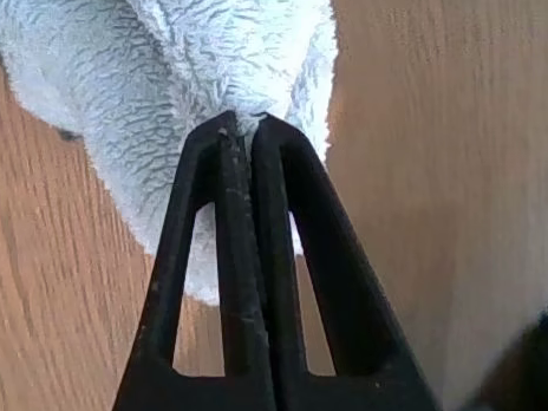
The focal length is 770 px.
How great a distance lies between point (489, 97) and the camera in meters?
0.523

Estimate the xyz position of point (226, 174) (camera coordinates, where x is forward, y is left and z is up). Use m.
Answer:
(0.120, 0.008, 0.005)

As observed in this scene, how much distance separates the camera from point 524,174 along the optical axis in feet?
1.836

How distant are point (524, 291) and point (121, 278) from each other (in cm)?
30.7

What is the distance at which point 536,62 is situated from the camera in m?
0.518

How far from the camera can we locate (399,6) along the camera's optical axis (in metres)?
0.477

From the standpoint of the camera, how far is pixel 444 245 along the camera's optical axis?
0.574 metres

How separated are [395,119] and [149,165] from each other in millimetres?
377

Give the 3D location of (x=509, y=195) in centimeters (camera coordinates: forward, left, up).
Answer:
(56.6, -16.2, 0.7)

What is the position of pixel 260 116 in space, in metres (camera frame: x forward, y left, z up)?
(0.130, 0.003, 0.015)

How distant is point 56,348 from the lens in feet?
1.763

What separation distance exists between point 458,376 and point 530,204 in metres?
0.157

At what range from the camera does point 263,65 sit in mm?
130

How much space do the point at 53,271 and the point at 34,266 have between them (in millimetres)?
13

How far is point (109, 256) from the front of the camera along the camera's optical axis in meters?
0.513

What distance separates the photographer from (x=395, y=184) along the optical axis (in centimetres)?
53.9
